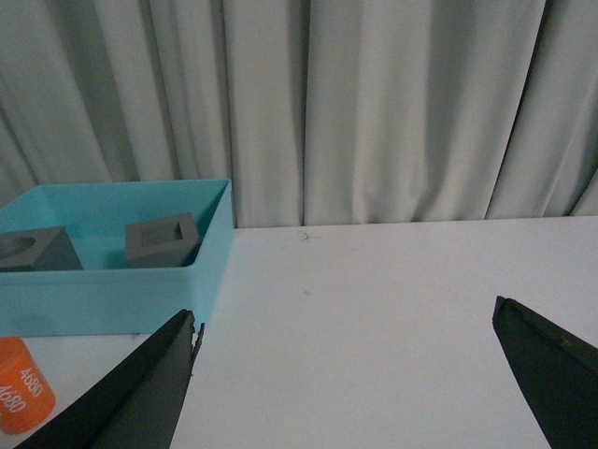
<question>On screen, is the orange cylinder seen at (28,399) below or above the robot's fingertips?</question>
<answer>The orange cylinder seen at (28,399) appears below the robot's fingertips in the image.</answer>
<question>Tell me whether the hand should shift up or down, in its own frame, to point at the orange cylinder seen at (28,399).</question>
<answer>Go down.</answer>
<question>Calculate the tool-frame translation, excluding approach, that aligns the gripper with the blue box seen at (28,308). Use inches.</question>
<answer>Move 12.3 inches to the left and 8.5 inches down.</answer>
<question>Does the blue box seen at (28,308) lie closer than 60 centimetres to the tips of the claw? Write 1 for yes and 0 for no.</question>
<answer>1</answer>
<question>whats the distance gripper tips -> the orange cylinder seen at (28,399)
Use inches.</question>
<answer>Looks like 14.6 inches.</answer>
